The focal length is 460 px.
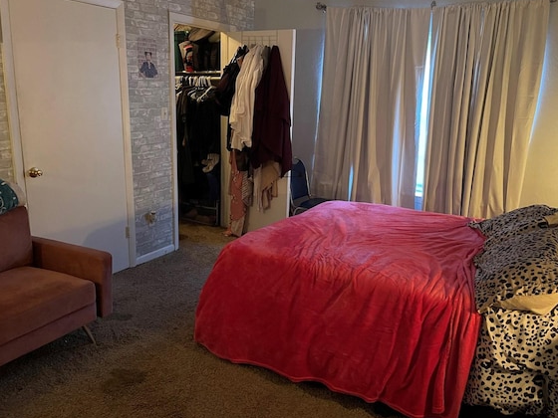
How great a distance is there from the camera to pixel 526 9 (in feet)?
11.5

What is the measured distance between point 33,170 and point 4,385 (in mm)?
1335

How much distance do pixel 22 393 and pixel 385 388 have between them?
1.74 metres

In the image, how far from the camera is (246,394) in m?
2.28

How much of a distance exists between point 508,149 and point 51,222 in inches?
140

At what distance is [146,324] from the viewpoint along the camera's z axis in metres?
2.95

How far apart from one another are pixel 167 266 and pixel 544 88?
3.41m

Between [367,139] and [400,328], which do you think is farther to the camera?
[367,139]

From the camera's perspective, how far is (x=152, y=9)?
3.63m

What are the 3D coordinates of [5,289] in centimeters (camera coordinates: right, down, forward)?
(-138, 41, 238)

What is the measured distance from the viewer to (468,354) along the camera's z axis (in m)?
1.90

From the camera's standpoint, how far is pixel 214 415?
2.14 meters

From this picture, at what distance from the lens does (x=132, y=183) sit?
12.2ft

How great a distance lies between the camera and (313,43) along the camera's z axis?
4476 mm

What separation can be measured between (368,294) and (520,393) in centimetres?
73

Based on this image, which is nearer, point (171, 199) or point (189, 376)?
point (189, 376)

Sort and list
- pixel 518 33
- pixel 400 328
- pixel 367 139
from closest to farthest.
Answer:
pixel 400 328 < pixel 518 33 < pixel 367 139

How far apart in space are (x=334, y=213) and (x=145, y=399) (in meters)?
1.66

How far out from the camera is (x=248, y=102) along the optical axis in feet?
13.2

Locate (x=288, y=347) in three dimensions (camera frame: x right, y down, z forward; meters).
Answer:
(0.05, 0.71, 2.35)

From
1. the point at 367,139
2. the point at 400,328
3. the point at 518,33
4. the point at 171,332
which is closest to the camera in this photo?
the point at 400,328

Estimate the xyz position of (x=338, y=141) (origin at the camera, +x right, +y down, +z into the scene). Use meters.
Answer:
(0.58, -0.66, 4.44)

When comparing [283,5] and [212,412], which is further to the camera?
[283,5]
